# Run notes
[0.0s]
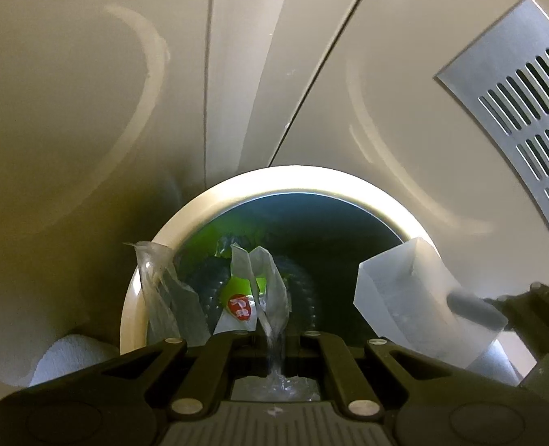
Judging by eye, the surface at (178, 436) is 45 mm from the camera.
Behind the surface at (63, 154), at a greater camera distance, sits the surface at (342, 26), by 58 mm.
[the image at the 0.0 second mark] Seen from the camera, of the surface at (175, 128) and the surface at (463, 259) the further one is the surface at (463, 259).
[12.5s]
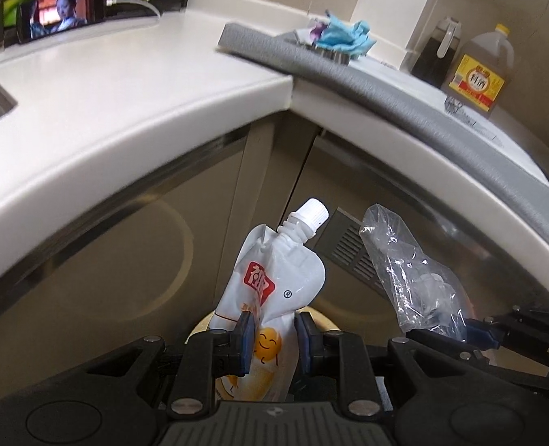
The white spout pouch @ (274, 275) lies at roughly 151 mm from the camera.
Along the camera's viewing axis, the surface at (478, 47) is 498 mm out.
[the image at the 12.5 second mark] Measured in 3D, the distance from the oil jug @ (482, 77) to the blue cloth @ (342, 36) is 414 mm.
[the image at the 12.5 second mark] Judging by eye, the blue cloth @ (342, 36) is 381 mm from the camera.
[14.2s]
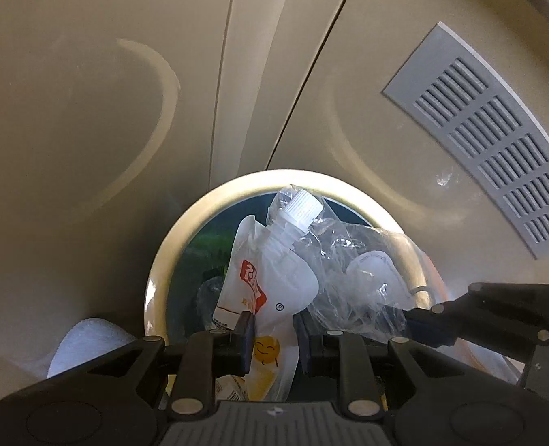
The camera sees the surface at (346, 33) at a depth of 193 mm.
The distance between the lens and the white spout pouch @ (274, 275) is 153 mm.
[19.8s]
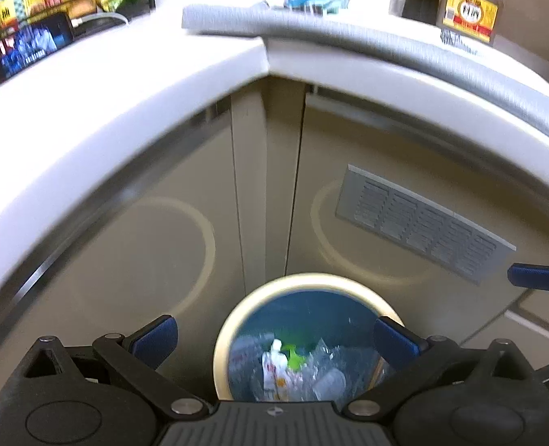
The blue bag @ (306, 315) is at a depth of 524 mm.
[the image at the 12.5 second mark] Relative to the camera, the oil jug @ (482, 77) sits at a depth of 522 mm.
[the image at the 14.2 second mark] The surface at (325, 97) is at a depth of 257 mm.
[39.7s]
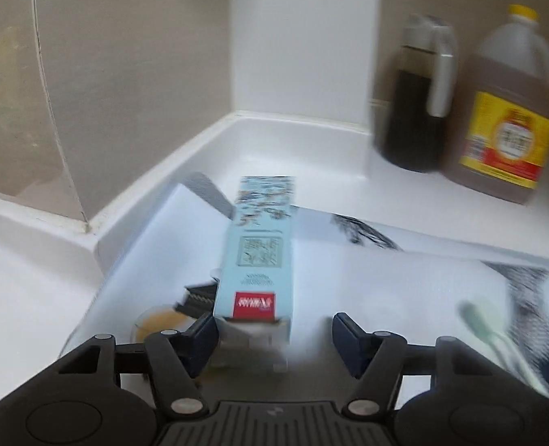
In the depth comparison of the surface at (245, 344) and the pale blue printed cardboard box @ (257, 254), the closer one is the surface at (245, 344).
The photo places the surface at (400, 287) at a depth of 187 mm.
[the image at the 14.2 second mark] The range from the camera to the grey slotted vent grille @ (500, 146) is 176 mm.
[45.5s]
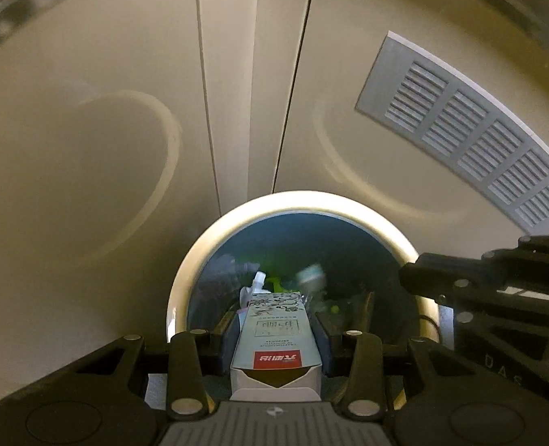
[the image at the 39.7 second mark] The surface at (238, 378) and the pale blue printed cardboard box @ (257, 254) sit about 67 mm from each other.
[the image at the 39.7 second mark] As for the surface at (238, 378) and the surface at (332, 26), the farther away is the surface at (332, 26).
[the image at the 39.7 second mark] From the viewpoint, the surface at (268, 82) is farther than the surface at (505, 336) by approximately 157 mm.
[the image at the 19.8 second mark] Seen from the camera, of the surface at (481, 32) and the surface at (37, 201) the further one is the surface at (481, 32).
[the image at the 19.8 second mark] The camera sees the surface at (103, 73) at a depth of 212 mm.
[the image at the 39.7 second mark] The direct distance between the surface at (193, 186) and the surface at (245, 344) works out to 145 mm.
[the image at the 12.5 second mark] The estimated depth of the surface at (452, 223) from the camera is 297 mm.
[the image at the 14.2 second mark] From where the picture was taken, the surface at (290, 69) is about 254 mm away.
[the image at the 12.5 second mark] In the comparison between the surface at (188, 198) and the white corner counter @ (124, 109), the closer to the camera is the white corner counter @ (124, 109).
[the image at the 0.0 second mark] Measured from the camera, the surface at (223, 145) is 262 mm away.
